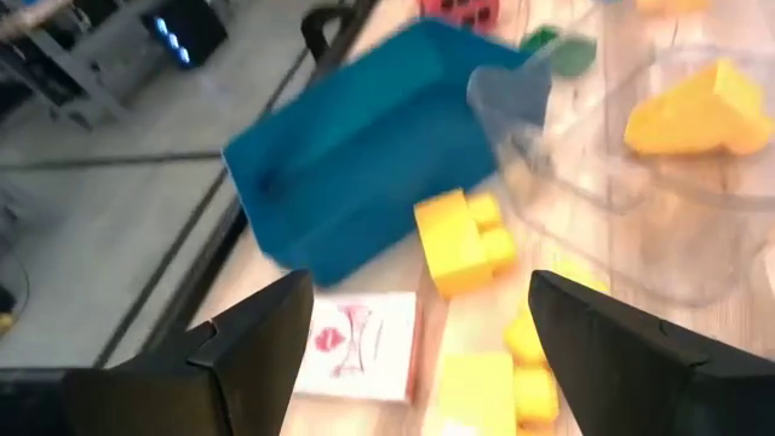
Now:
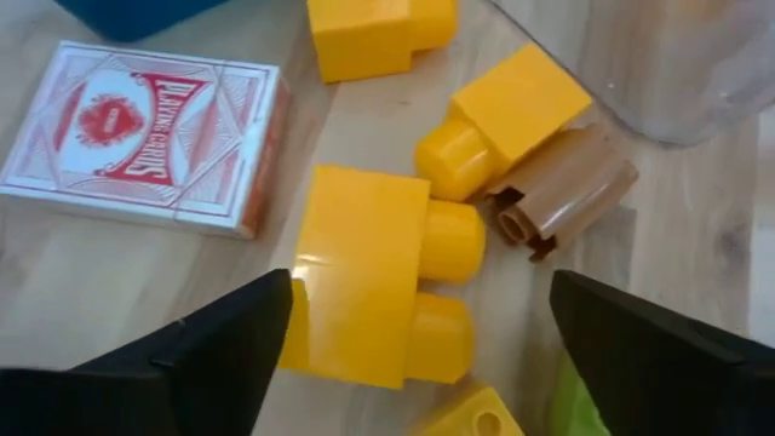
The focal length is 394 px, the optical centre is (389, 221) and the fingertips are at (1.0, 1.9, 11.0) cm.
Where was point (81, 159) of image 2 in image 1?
[316, 364]
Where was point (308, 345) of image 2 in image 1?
out of view
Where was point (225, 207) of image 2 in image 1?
[395, 385]
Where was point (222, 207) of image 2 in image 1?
[393, 385]
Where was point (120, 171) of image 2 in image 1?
[337, 369]
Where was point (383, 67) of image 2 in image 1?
[476, 284]
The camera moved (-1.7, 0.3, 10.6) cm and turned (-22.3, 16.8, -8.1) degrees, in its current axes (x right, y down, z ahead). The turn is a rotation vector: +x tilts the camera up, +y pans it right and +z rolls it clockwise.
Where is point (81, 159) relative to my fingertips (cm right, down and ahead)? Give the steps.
Match in image 1: (316, 364)
Lens distortion: small
Corrected for the turn = (316, 364) rotated by (22.3, -16.8, 8.1) degrees = (183, 190)
Parallax in x = 183 − 81 = 102 px
Pixels from centre = 183 − 389 = -206 px
Depth = (focal length × move right − pixels from centre × move ahead) ÷ parallax = (394 × (-1.7) − (-206) × 10.6) ÷ 102 = (-669.8 − (-2183.6)) ÷ 102 = 1513.8 ÷ 102 = 14.8 cm
Right of the camera = (x − centre x) × depth ÷ focal length = (81 − 389) × 14.8 ÷ 394 = -11.6 cm
Down from the camera = (y − centre y) × depth ÷ focal length = (159 − 221) × 14.8 ÷ 394 = -2.3 cm
From the fingertips = (right, down, depth) − fingertips = (-11.6, -2.3, 14.8) − (1.0, 1.9, 11.0) = (-12.6, -4.2, 3.8) cm
Would closing now pinch that exact spot? no
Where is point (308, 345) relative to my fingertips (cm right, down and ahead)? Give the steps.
Match in image 1: out of view, so can't triangulate
Estimated depth ≈ 11.0 cm
Right of the camera = (x − centre x) × depth ÷ focal length = (308 − 389) × 11.0 ÷ 394 = -2.3 cm
Down from the camera = (y − centre y) × depth ÷ focal length = (345 − 221) × 11.0 ÷ 394 = 3.5 cm
From the fingertips = (right, down, depth) − fingertips = (-2.3, 3.5, 11.0) − (1.0, 1.9, 11.0) = (-3.3, 1.6, 0.0) cm
Would closing now pinch that exact spot? maybe
